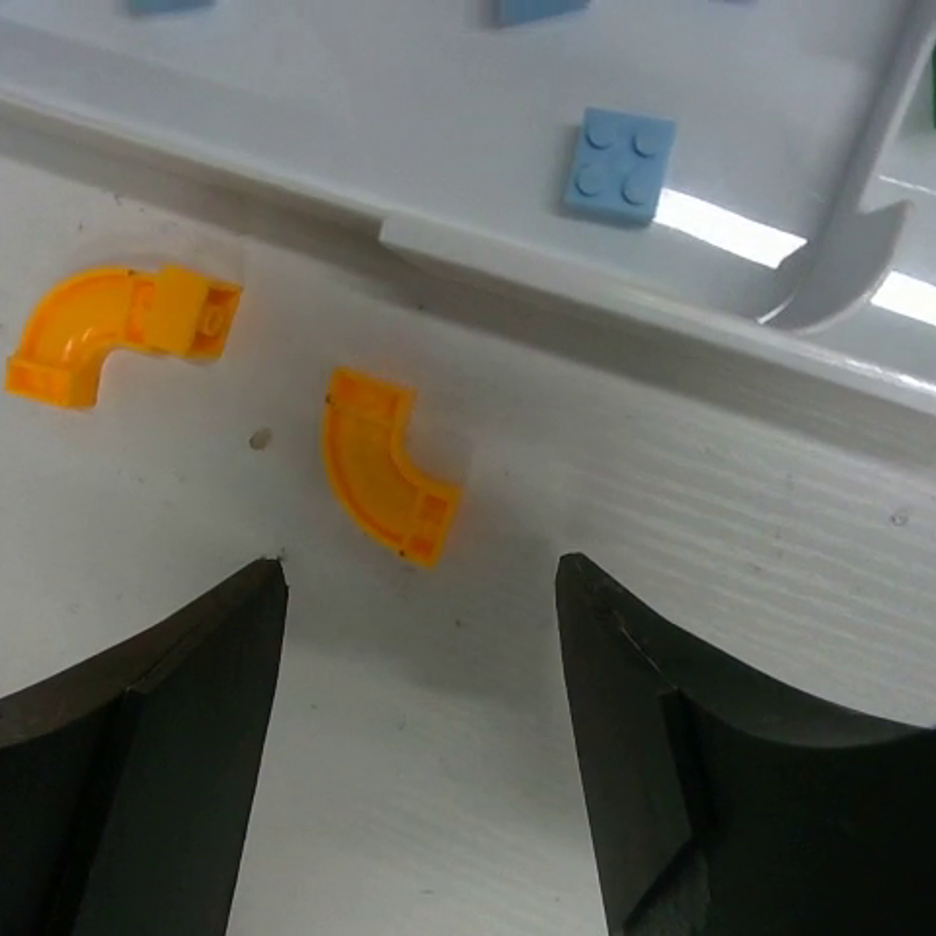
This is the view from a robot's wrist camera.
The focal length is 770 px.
Is there more horizontal room between the pale blue brick seen at (x=619, y=160) and the right edge of the photo than between it and the left edge? Return JSON.
Answer:
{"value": "no"}
Wiping the photo from its left edge toward its right edge, which gets reached sooner, the orange curved brick seen at (x=385, y=468) or the pale blue brick seen at (x=619, y=160)? Return JSON.
Answer:
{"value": "the orange curved brick"}
If this photo were rotated 180 degrees, which would then sit nearer the top edge, the pale blue brick seen at (x=619, y=160) or the orange curved brick seen at (x=385, y=468)? Return JSON.
Answer:
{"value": "the orange curved brick"}
